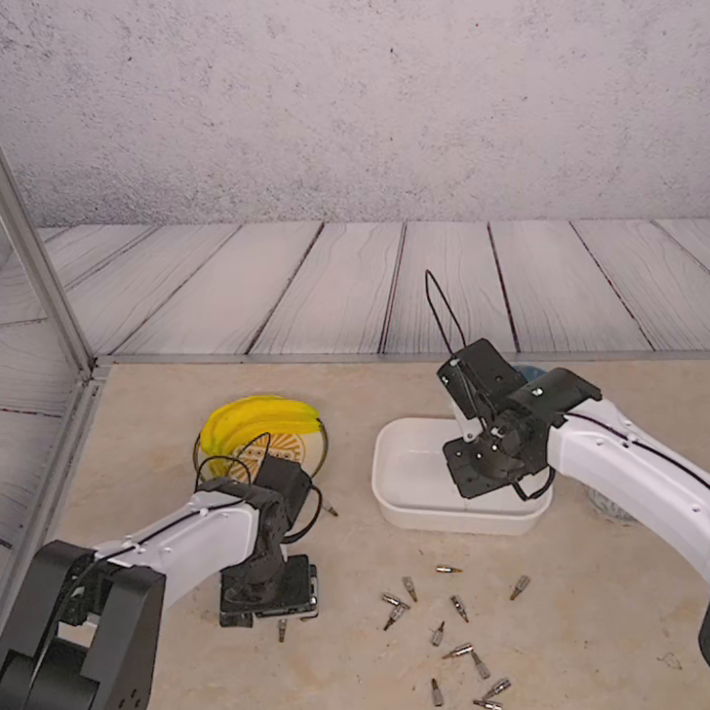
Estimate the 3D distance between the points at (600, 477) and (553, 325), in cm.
66.9
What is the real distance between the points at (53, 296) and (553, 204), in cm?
77.2
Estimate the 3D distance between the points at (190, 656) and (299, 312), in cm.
55.8
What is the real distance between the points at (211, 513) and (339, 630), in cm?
35.3
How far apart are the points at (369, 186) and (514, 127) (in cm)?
21.3
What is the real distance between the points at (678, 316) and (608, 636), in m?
0.567
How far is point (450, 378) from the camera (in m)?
0.734
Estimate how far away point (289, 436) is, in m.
1.118
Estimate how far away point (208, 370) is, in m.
1.230
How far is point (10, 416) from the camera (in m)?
1.053
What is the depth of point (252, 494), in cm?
69.8
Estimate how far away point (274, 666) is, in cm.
89.8
